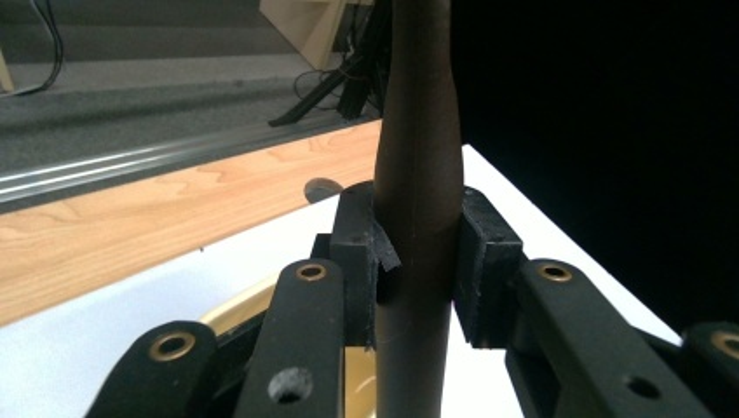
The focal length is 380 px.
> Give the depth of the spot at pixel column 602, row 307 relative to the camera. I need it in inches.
Roughly 2.5 in from the viewpoint.
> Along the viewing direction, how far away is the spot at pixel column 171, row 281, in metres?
That's 0.280 m.
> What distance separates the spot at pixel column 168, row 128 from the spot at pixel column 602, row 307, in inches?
Around 57.3 in.
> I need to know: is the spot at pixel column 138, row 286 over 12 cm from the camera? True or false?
True
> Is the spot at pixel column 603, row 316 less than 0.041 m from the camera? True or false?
False
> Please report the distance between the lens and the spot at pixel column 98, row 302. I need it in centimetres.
It's 25.5 cm away.
